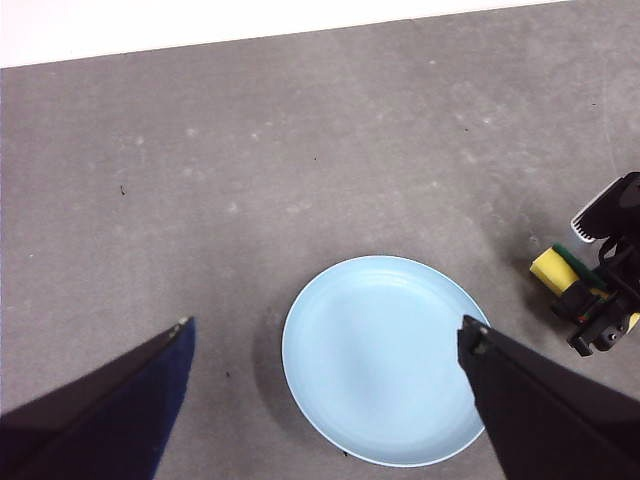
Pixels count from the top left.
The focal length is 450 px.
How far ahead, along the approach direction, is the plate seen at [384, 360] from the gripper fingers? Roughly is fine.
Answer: 0.25 meters
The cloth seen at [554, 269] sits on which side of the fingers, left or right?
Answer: Right
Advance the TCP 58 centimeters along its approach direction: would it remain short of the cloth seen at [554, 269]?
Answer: No
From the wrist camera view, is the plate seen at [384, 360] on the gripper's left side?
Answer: No
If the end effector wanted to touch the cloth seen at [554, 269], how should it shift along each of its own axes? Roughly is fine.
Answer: Right by 0.23 meters; down by 0.12 meters; forward by 0.31 meters
